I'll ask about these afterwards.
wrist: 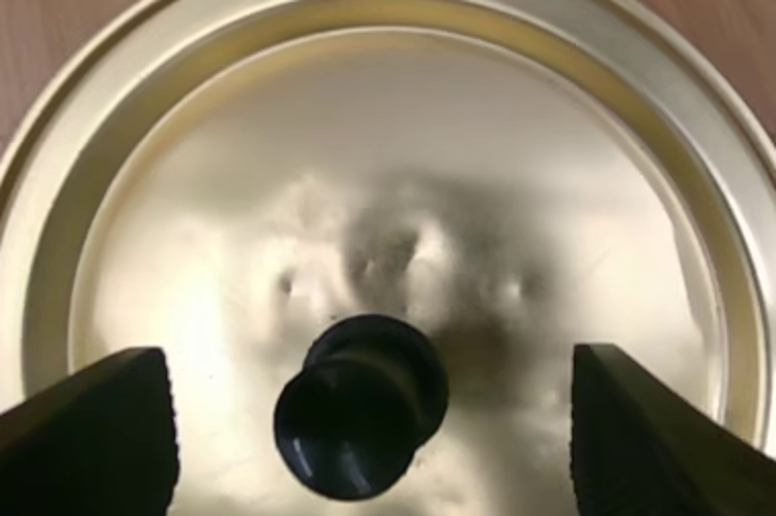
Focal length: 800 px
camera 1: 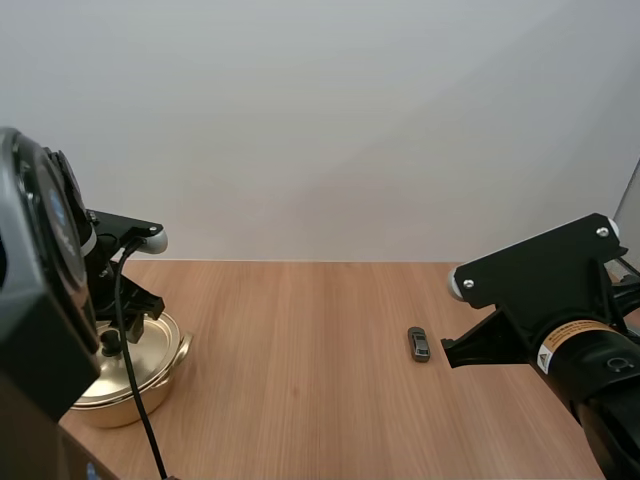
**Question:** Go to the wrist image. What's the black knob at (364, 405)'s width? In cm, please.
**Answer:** 2.4

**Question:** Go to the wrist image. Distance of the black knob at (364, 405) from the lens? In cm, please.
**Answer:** 12.5

